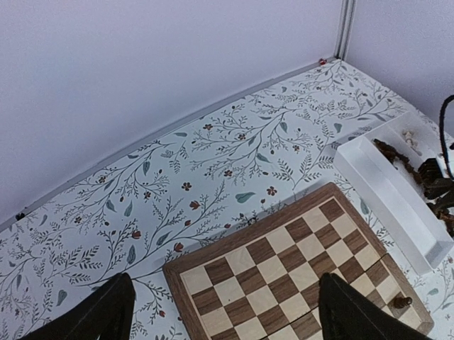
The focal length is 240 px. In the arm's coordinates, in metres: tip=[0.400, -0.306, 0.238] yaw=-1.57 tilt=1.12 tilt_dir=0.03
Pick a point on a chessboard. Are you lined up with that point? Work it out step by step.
Chessboard: at (248, 286)
Going straight down, the gripper lands at: (235, 315)
Error right in the image ~ 0.017 m
Error up in the image ~ 0.036 m
Image right, in the arm's axes = (cos(yaw), sin(yaw)) = (cos(-1.57), sin(-1.57)) = (0.001, -1.000)
Image up, in the arm's axes = (-sin(yaw), cos(yaw)) = (1.000, 0.001)
Move = error right * image right + error up * image up = 0.017 * (0.001, -1.000) + 0.036 * (1.000, 0.001) = (0.036, -0.017) m
New position = tip + move = (0.400, -0.306) + (0.036, -0.017) = (0.436, -0.323) m
Length of the move = sqrt(0.036**2 + (-0.017)**2) = 0.040 m
Lined up (within 0.02 m)? 0.040 >= 0.02, so no
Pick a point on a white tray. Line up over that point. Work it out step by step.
White tray: at (386, 189)
Going straight down, the gripper lands at: (235, 315)
Error right in the image ~ 0.275 m
Error up in the image ~ 0.177 m
Image right, in the arm's axes = (cos(yaw), sin(yaw)) = (cos(-1.57), sin(-1.57)) = (0.001, -1.000)
Image up, in the arm's axes = (-sin(yaw), cos(yaw)) = (1.000, 0.001)
Move = error right * image right + error up * image up = 0.275 * (0.001, -1.000) + 0.177 * (1.000, 0.001) = (0.177, -0.275) m
New position = tip + move = (0.400, -0.306) + (0.177, -0.275) = (0.577, -0.581) m
Length of the move = sqrt(0.177**2 + (-0.275)**2) = 0.327 m
Lined up already (within 0.02 m)? 0.327 >= 0.02, so no
